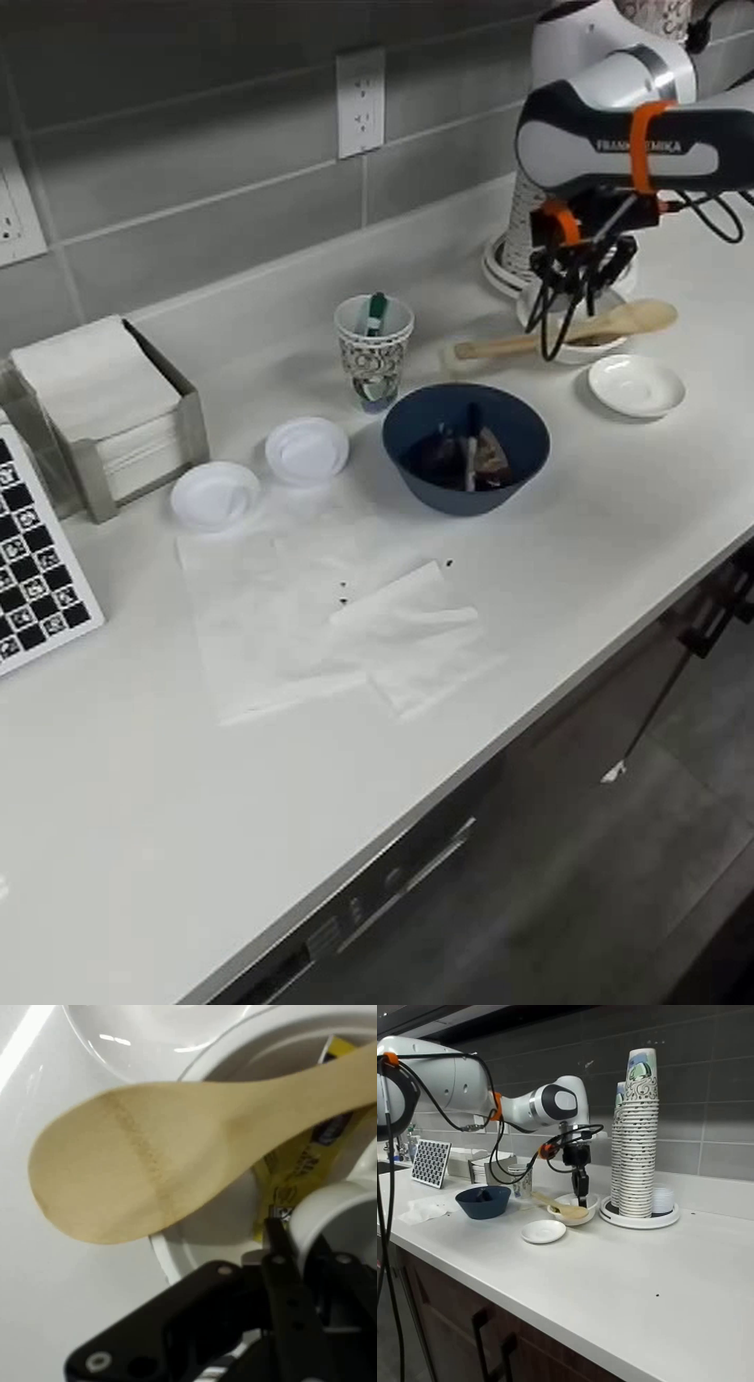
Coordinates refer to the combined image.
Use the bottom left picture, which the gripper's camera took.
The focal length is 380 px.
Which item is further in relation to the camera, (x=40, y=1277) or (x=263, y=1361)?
(x=40, y=1277)

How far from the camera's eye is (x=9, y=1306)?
317 mm

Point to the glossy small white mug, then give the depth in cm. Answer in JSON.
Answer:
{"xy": [371, 1225], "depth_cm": 16.8}

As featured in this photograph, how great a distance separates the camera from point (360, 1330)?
9.3cm

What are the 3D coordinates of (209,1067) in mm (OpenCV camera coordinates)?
(9, -55, 168)

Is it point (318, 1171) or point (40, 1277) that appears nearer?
point (318, 1171)

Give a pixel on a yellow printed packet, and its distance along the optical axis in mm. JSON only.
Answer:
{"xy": [298, 1161], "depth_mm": 184}

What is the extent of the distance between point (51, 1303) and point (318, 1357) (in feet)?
0.868

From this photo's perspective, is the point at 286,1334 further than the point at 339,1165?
No

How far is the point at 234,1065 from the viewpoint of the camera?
169mm

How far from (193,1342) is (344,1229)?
103mm

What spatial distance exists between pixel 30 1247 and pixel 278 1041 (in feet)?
0.719

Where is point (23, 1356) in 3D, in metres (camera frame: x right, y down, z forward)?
(-0.138, 0.138, 0.337)

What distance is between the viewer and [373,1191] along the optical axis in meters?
0.144

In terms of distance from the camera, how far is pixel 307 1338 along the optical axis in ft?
0.268

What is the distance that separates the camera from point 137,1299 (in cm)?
26.8

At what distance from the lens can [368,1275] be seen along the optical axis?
0.365 feet

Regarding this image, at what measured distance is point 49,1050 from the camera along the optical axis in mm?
222

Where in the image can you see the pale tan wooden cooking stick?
[198, 1147]

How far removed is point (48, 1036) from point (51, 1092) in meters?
0.030
